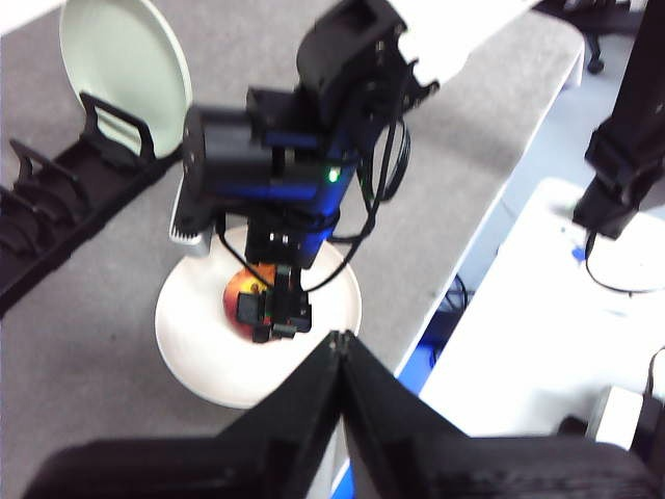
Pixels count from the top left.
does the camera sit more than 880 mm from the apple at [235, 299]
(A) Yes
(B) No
(B) No
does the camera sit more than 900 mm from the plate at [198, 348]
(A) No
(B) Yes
(A) No
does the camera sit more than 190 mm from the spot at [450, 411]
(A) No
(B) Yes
(B) Yes
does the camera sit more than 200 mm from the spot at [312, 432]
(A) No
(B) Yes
(A) No
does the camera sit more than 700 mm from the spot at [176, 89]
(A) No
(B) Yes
(A) No
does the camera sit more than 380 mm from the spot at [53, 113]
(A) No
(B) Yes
(B) Yes
